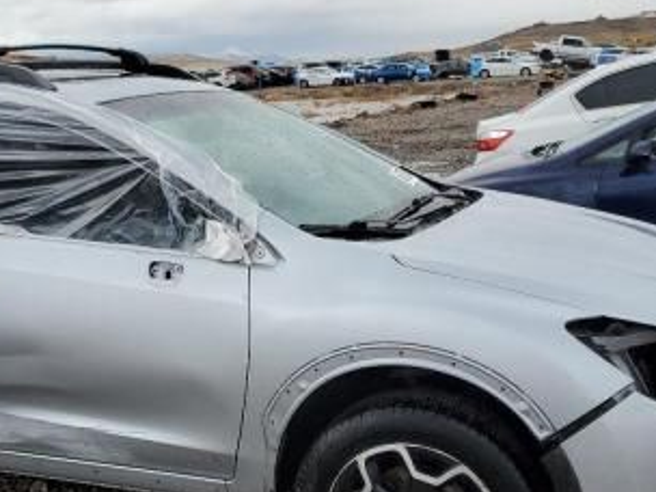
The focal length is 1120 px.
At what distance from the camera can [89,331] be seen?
3.42 m

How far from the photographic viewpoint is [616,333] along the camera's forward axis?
3139mm

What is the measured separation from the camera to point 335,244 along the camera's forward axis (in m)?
3.37

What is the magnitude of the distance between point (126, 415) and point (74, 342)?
11.1 inches

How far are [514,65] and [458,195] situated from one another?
190ft

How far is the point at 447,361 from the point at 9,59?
2311 mm

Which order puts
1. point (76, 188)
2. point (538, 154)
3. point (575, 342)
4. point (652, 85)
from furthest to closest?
point (652, 85) → point (538, 154) → point (76, 188) → point (575, 342)

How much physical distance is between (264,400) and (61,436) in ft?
2.44

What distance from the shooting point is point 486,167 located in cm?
754

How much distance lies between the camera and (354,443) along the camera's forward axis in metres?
3.18

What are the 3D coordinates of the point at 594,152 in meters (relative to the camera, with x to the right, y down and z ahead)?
(1.61, -0.56, 7.06)

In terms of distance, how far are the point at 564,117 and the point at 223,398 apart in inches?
269

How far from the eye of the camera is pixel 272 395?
10.7 ft

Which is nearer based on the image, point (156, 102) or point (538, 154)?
point (156, 102)

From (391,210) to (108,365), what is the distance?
117cm

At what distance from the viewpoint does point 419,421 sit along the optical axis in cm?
312

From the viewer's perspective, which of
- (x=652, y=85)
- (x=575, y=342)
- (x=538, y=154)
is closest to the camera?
(x=575, y=342)

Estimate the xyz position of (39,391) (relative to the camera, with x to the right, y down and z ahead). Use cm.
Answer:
(-93, 47, 353)

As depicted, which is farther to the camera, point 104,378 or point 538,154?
point 538,154

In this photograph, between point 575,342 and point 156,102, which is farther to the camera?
point 156,102

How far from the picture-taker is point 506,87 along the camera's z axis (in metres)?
44.2

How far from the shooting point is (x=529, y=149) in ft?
29.9

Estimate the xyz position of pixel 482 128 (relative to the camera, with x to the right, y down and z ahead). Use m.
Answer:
(1.32, -1.00, 9.97)
